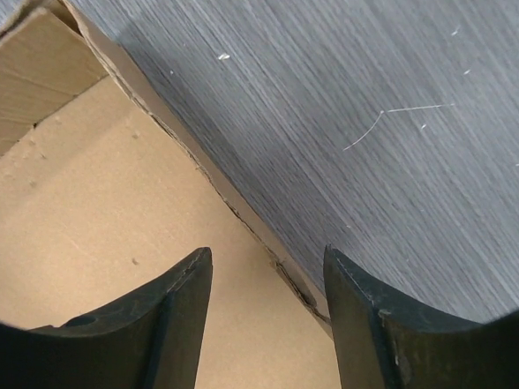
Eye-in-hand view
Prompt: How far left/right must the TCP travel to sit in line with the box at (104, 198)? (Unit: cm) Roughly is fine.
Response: 9 cm to the left

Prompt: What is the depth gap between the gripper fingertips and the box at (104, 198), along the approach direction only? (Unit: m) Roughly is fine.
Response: about 0.04 m

